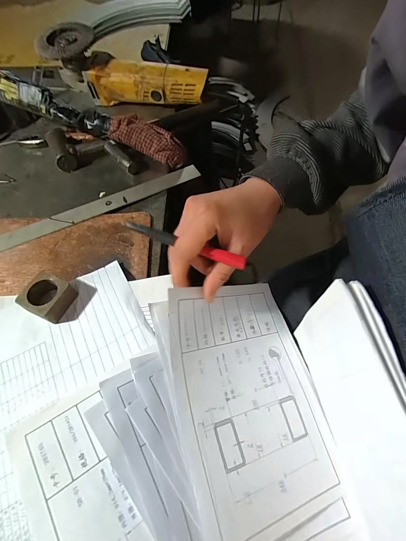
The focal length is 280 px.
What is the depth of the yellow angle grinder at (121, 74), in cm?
47.4
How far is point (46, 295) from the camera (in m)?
0.276
